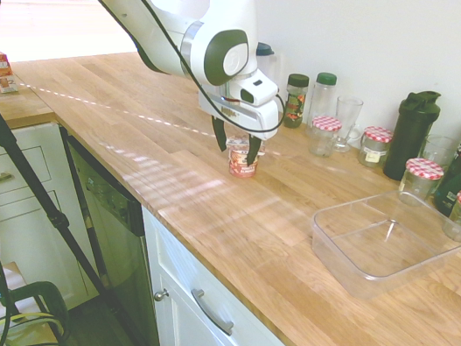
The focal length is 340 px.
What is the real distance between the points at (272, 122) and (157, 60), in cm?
23.6
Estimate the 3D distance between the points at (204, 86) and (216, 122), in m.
0.084
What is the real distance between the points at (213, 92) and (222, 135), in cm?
10.9
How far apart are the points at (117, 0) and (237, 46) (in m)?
0.179
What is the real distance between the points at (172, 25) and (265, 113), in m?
0.215
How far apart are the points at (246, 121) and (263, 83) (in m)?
0.085
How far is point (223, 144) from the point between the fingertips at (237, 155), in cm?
4.3
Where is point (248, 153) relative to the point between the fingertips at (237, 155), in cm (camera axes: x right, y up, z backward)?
2.8, -0.4, 4.9
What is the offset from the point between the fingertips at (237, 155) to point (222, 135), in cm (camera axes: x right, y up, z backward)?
-3.4, 4.4, 1.7
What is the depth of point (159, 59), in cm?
56.7
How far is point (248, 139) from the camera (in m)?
0.743
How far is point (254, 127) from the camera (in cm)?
70.0
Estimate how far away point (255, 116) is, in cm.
68.2
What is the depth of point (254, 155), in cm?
77.5
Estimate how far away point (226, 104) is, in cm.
71.9
